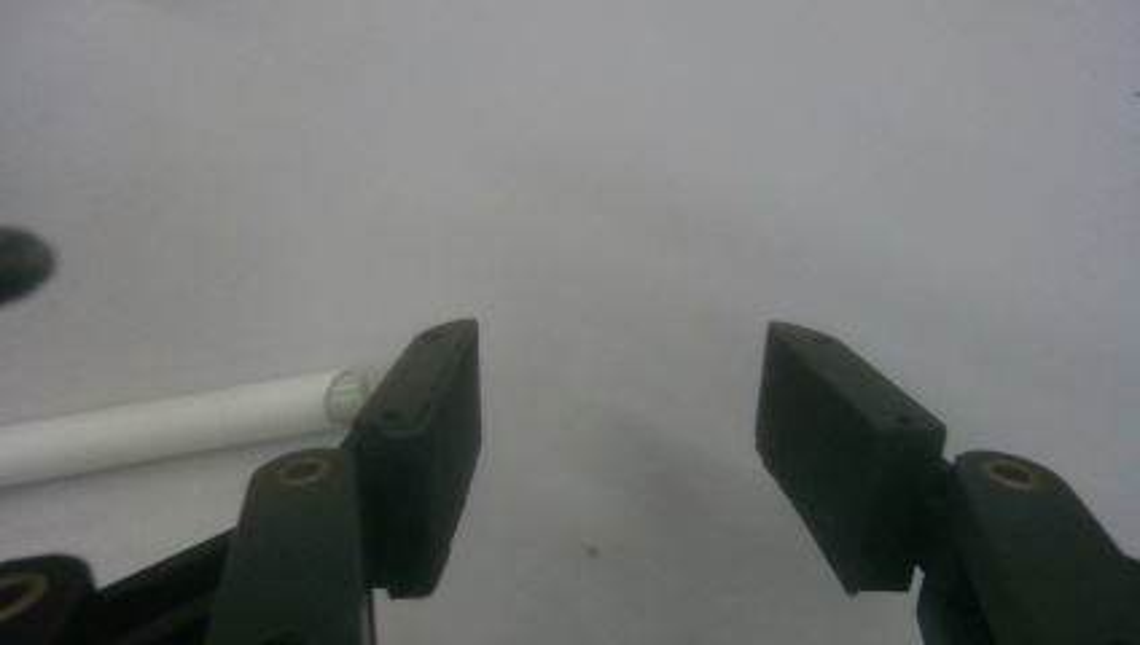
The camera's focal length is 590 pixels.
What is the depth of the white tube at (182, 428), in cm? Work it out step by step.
Real span ≈ 1.2 cm
Edge pixels: (177, 399), (186, 452)
Span in the image = √((186 − 177)² + (452 − 399)²) = 54 px
Distance = focal length × real span / span in the image = 590 × 1.2 / 54 = 13.1 cm
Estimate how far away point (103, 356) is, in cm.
14.0
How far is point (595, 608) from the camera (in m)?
0.12
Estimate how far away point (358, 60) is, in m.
0.19
